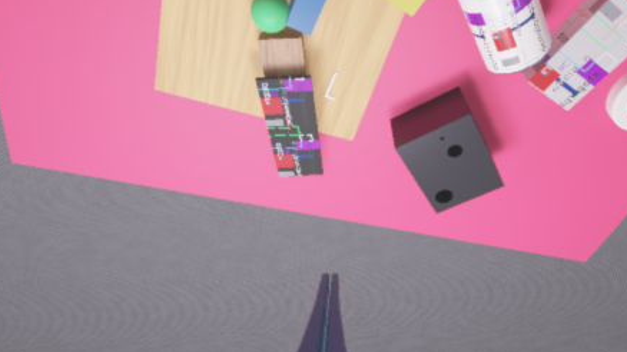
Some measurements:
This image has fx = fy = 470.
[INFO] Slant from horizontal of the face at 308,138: 12°
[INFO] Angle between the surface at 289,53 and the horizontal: 0°
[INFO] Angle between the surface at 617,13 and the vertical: 90°
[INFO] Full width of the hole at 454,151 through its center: 0.020 m
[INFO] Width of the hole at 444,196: 0.025 m
